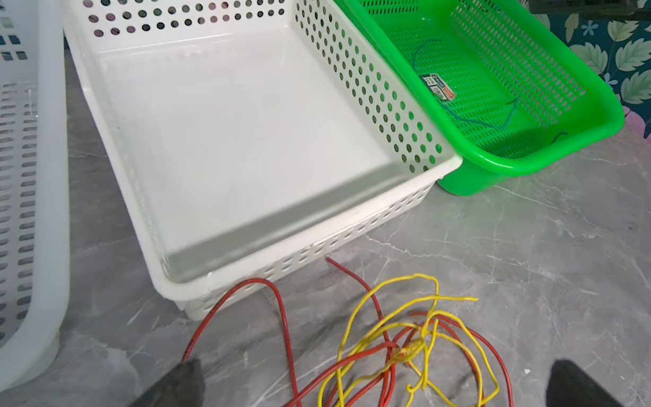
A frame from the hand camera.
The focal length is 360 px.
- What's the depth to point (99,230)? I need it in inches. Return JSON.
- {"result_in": 12.6}
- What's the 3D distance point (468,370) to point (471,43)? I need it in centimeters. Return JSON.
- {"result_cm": 46.4}
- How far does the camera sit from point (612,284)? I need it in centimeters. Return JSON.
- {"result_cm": 35.9}
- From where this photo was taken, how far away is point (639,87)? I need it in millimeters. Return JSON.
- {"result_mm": 540}
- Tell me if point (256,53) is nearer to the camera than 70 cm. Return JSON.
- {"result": true}
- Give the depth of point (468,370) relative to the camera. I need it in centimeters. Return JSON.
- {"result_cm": 29.6}
